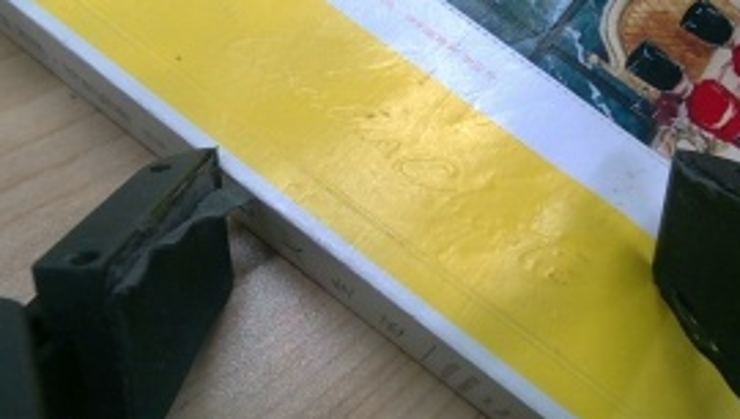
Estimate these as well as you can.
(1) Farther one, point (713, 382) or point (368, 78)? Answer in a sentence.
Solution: Point (368, 78) is the more distant one.
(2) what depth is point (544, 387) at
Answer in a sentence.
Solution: I'd estimate 8.9 cm.
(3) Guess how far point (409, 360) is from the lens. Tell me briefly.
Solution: Around 10.3 cm.
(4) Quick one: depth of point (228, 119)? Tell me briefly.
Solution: 10.2 cm.
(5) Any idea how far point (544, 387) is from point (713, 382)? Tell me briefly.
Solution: Around 2.5 cm.
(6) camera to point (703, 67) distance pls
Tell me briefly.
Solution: 12.0 cm from the camera.
